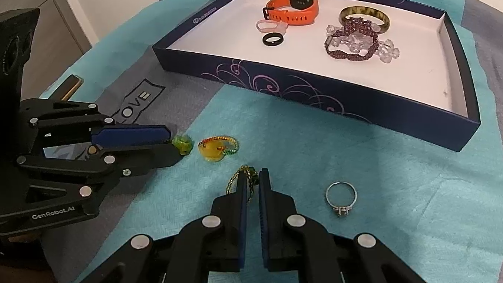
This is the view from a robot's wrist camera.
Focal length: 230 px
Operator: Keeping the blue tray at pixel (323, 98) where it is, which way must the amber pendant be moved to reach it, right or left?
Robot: right
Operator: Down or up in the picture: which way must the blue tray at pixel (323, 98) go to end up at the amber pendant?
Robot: down
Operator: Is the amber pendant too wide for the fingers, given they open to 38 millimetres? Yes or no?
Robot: no
